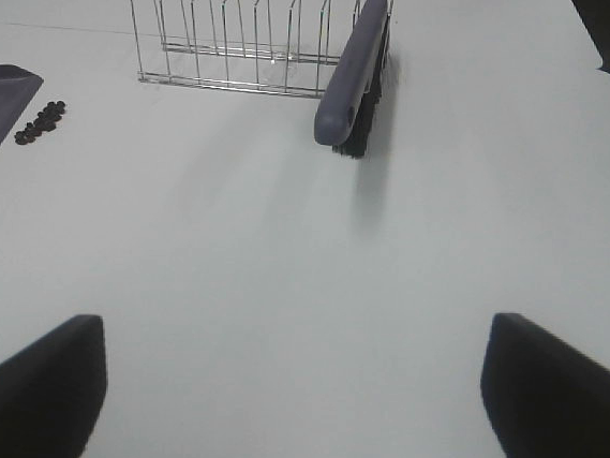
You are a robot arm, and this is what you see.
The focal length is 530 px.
Q: farther from camera: the spot at pixel (35,249) or the spot at pixel (323,424)?
A: spot at pixel (35,249)
Q: Depth estimate for the spot at pixel (345,221), please. Report lengths in centimetres. Leave out the unit.
A: 50.1
Q: Please tell me the depth of the spot at pixel (21,84) as seen from the camera. Report lengths in centimetres. Leave out the unit.
A: 63.8
Q: I want to know how far the spot at pixel (288,208) is from the camera. Report lengths in centimetres. Leave out the unit.
A: 51.1
Q: how far the spot at pixel (508,373) from the spot at pixel (251,360)
Report lengths in centimetres. Leave out the unit.
A: 30.7
Q: What's the depth to the spot at pixel (251,360) in centimetres? Leave out the unit.
A: 40.1
Q: How long would a straight line from the spot at pixel (323,424) to the spot at pixel (21,84) be in centimetres? Leave out the unit.
A: 53.8
